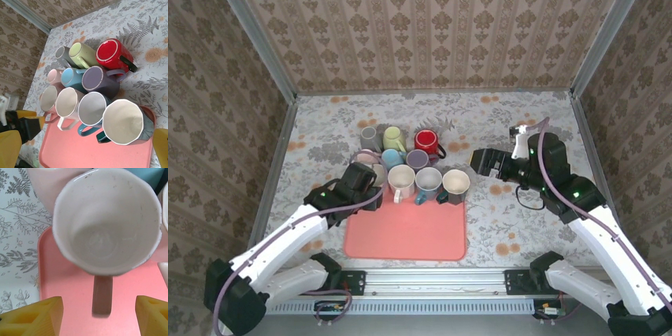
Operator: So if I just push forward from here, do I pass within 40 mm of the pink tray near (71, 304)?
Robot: No
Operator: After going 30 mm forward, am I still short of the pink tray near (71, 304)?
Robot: Yes
